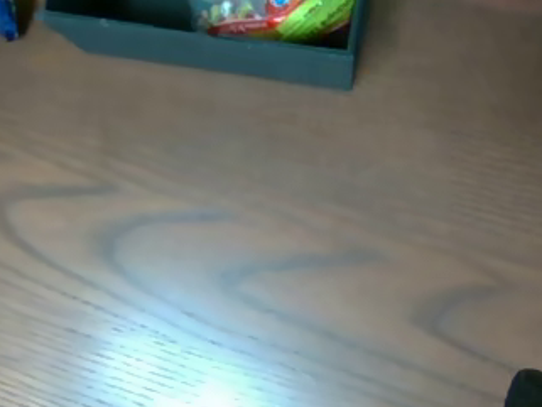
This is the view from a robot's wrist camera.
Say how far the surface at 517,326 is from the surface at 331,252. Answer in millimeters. around 130mm
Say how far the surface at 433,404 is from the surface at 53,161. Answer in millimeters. around 326mm
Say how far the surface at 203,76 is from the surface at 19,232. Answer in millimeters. around 186mm
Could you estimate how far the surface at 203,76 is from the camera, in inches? around 16in
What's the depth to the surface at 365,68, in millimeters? around 391mm
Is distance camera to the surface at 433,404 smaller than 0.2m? nope
